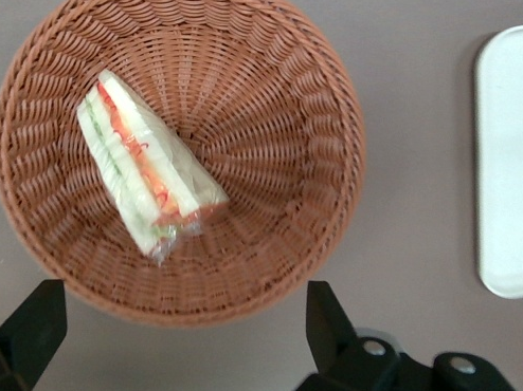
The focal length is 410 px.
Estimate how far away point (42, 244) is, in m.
0.34
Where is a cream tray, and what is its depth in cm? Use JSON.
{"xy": [518, 170], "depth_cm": 38.8}
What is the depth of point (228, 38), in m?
0.34
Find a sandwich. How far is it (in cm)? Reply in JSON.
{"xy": [145, 163], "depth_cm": 27.6}
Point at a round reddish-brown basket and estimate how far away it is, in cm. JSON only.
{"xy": [302, 108], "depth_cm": 35.1}
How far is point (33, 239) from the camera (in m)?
0.34
